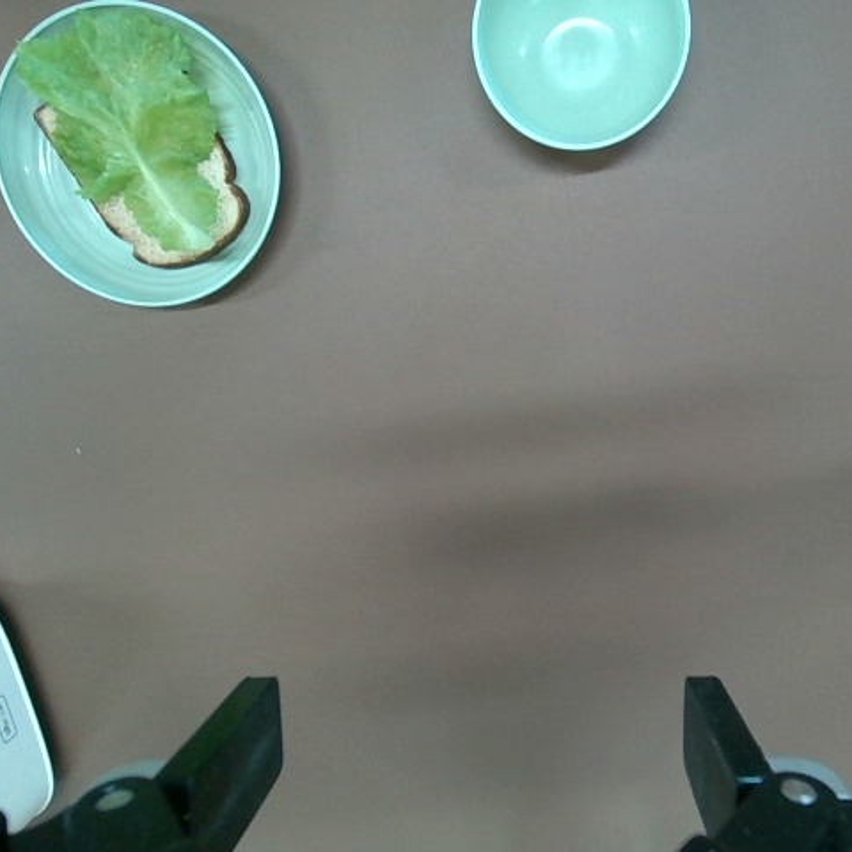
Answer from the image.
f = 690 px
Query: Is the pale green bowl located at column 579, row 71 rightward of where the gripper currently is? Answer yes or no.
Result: Yes.
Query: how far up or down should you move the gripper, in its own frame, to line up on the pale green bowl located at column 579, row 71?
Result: Up 28.1 centimetres.
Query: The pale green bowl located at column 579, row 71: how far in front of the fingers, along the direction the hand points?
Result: 32.7 centimetres.
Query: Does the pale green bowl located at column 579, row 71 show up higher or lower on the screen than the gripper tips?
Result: Higher.
